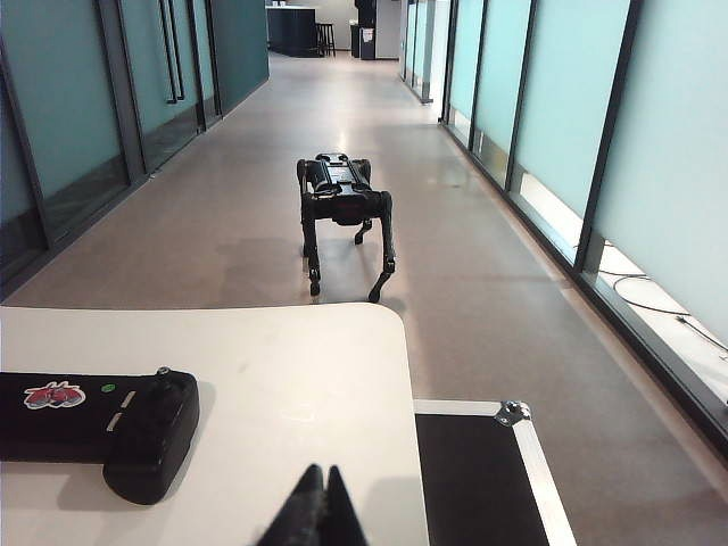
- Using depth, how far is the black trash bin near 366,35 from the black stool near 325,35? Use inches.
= 22.7
